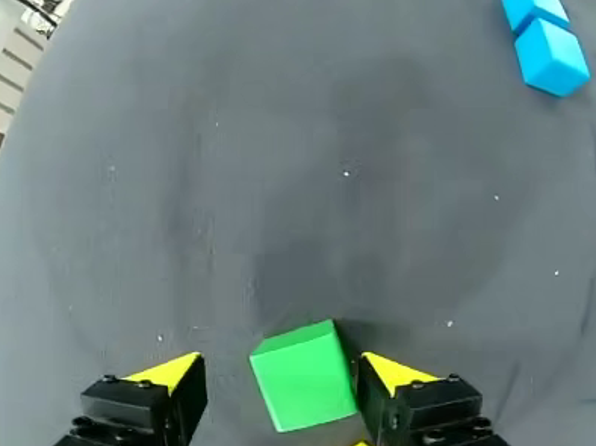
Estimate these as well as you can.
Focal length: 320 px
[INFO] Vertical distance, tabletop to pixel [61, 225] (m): 0.000
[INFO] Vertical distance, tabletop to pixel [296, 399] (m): 0.031
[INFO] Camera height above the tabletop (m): 0.129
